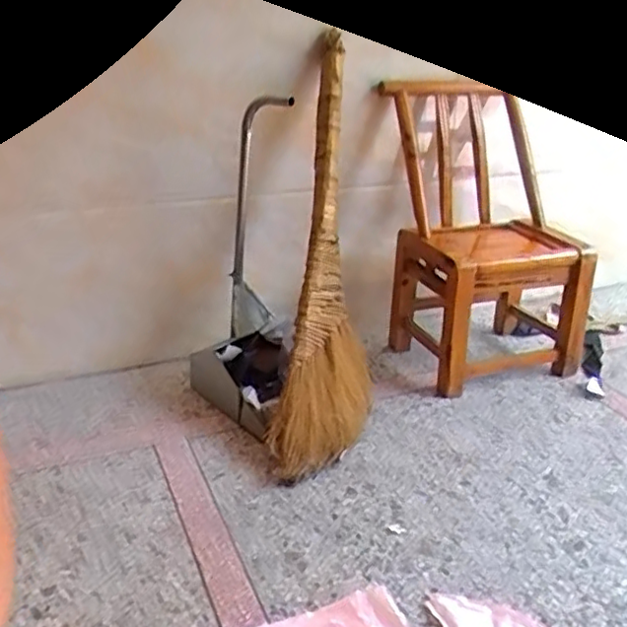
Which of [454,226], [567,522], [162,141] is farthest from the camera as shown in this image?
[454,226]

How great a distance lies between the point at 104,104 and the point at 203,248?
0.359 metres

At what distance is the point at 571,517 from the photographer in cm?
114.6

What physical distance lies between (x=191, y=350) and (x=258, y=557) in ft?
1.867

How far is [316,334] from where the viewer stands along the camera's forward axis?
134.2cm

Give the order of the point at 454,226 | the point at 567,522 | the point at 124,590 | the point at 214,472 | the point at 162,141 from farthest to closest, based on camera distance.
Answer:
the point at 454,226 → the point at 162,141 → the point at 214,472 → the point at 567,522 → the point at 124,590

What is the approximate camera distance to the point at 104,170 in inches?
56.47

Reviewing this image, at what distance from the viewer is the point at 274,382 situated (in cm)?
143.9

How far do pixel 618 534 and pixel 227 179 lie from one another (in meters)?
0.978

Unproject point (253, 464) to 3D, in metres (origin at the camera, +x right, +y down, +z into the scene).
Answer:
(-0.112, 0.285, 1.257)

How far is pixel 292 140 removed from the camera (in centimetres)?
147.0

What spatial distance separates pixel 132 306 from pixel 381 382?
1.939 feet

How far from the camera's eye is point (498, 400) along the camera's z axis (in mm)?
1450

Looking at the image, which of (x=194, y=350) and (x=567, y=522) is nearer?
(x=567, y=522)

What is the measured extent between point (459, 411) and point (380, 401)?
0.586ft

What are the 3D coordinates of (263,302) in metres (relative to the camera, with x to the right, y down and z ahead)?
(-0.110, -0.025, 1.472)

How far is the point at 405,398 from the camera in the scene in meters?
1.468

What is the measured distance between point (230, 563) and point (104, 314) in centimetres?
69.2

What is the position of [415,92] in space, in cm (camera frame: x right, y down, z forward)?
(23.1, -50.2, 151.1)

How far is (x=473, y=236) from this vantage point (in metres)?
1.567

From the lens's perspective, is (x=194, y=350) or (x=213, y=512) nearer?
(x=213, y=512)

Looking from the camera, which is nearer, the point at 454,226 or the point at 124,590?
the point at 124,590

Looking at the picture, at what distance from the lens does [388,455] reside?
1.297 metres
